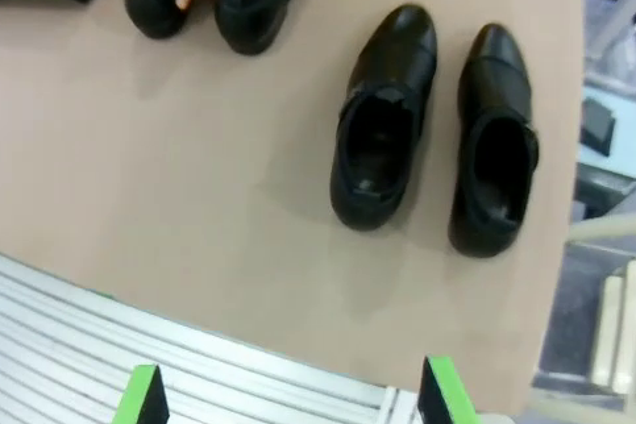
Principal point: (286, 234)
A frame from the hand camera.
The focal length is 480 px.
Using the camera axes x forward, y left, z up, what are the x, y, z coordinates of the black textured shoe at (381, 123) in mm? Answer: (471, -98, 113)
